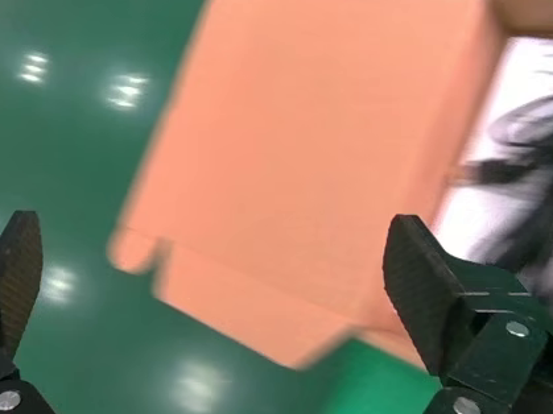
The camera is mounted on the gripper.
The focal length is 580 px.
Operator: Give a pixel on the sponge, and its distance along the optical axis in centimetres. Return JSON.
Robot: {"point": null, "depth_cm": null}
